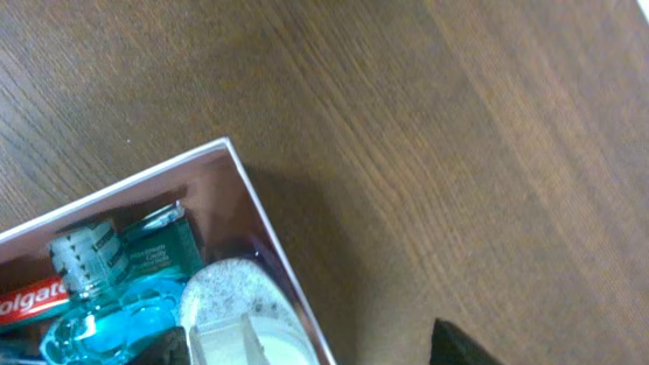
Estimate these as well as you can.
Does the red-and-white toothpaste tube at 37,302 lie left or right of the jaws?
Hmm, left.
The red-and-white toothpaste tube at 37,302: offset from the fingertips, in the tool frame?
You'd move 14.2 centimetres to the left, 6.1 centimetres down and 9.3 centimetres forward.
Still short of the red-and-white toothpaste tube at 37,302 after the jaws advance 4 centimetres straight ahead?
Yes.
